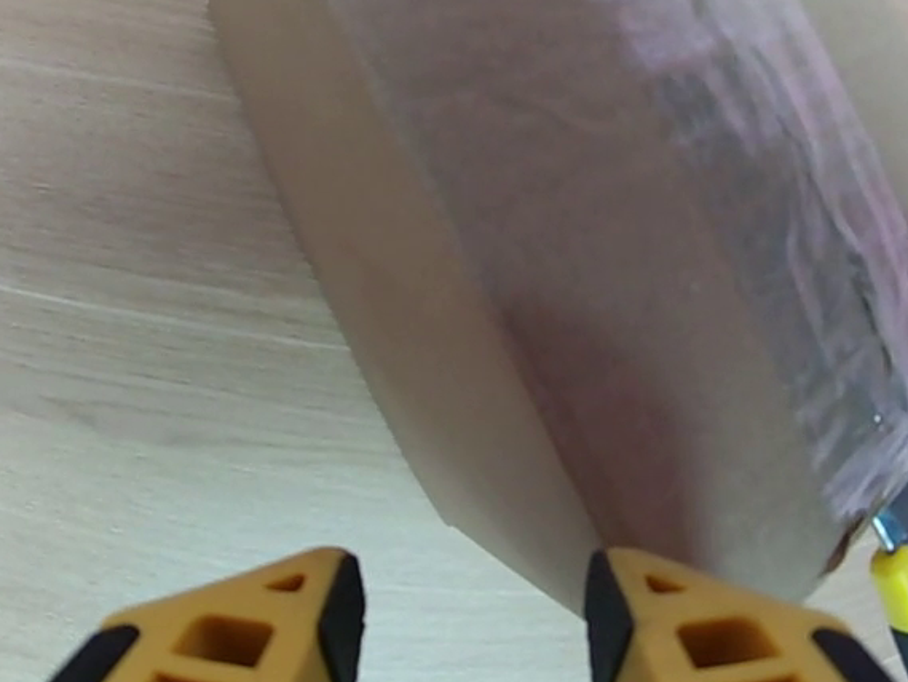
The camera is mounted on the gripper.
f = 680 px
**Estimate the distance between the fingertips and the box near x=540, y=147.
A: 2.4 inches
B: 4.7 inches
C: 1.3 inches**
A: 2.4 inches

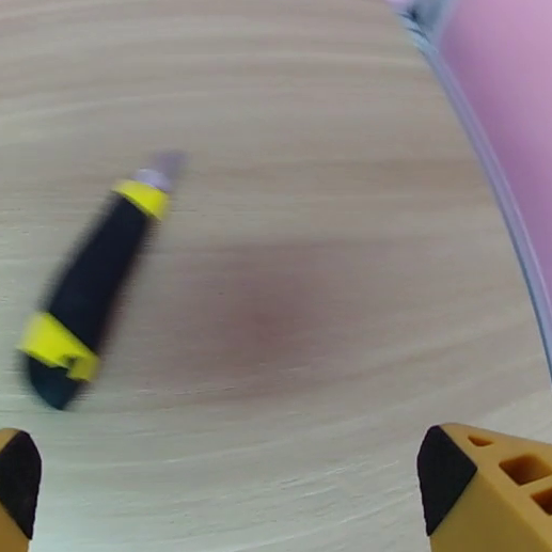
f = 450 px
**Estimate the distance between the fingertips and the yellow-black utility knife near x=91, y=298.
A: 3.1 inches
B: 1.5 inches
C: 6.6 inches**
C: 6.6 inches

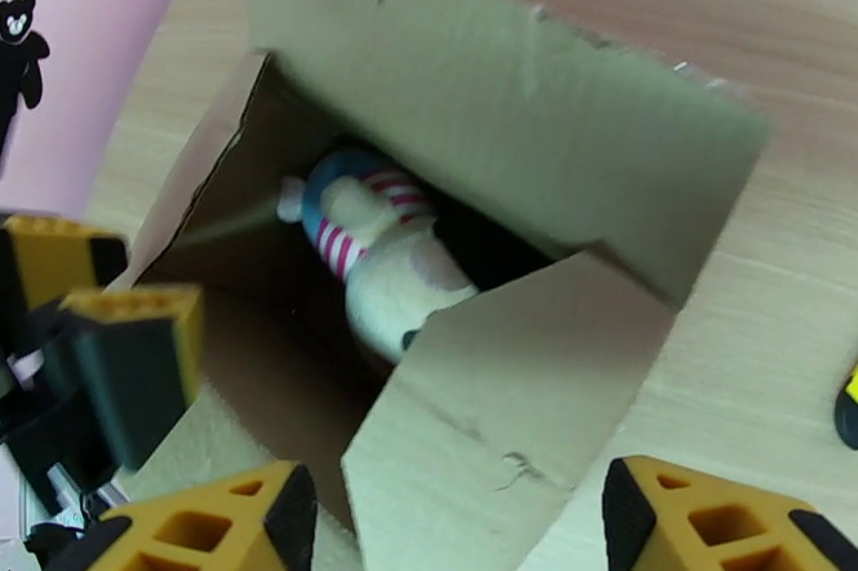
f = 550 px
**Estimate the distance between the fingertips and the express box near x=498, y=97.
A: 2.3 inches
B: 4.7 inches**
B: 4.7 inches

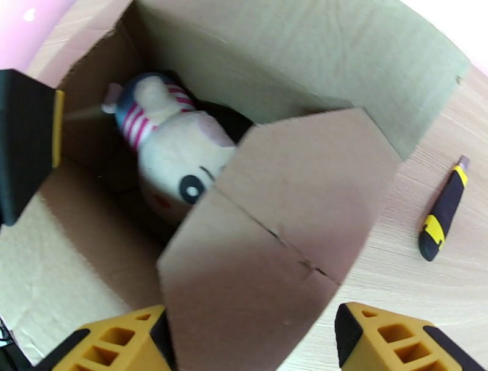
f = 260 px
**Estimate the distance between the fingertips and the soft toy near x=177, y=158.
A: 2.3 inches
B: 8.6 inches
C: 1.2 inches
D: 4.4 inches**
D: 4.4 inches

